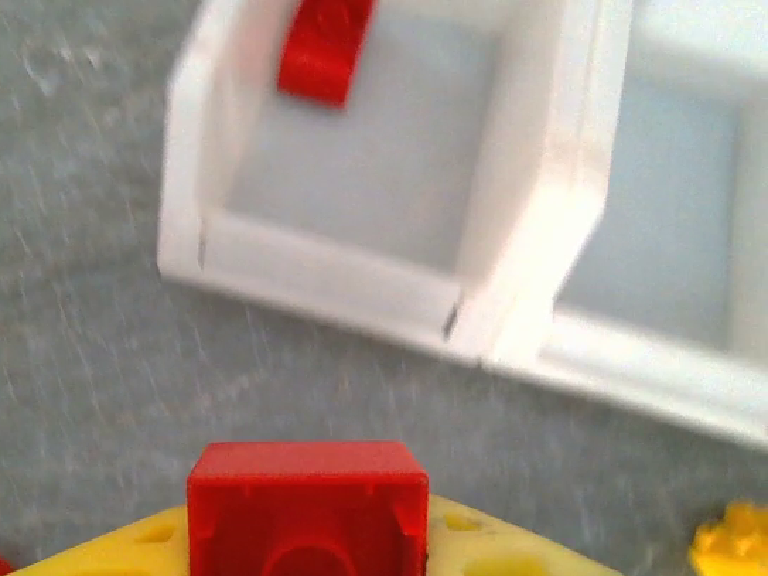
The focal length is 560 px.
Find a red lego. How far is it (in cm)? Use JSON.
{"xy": [307, 531], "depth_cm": 7.2}
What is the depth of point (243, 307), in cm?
22.7
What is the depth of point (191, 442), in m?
0.211
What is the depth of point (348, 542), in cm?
7.2
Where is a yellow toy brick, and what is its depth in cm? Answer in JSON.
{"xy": [729, 555], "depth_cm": 19.6}
